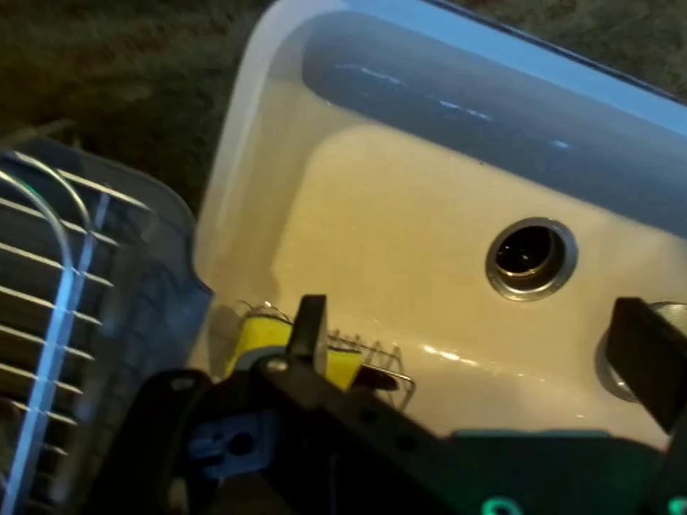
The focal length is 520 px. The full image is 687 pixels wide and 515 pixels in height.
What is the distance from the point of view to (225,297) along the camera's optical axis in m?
0.526

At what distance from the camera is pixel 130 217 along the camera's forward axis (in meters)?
0.334

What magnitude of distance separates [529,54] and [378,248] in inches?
12.38

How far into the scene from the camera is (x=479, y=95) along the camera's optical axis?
53.5cm

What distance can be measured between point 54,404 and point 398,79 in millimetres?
407

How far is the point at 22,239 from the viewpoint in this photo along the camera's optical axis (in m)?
0.348

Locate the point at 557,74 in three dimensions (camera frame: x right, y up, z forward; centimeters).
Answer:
(14.9, 12.7, 35.8)

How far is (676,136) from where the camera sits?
0.388m

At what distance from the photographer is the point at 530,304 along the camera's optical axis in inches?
25.82

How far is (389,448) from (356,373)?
1.459 ft

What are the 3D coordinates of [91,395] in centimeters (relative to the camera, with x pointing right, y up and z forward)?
(-17.4, -9.6, 37.2)

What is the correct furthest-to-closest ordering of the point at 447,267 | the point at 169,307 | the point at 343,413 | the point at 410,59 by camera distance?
1. the point at 447,267
2. the point at 410,59
3. the point at 169,307
4. the point at 343,413

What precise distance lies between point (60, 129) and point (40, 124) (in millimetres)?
26

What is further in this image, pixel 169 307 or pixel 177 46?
pixel 169 307

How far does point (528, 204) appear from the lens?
0.603 metres

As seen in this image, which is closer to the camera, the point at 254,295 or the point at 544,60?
the point at 544,60

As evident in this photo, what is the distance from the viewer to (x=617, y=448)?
90 millimetres

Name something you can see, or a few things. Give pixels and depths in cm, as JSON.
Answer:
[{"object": "drying rack", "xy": [54, 350], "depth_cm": 29.5}, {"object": "sink", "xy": [370, 214], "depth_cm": 60.6}, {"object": "yellow sponge", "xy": [264, 333], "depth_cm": 47.7}]
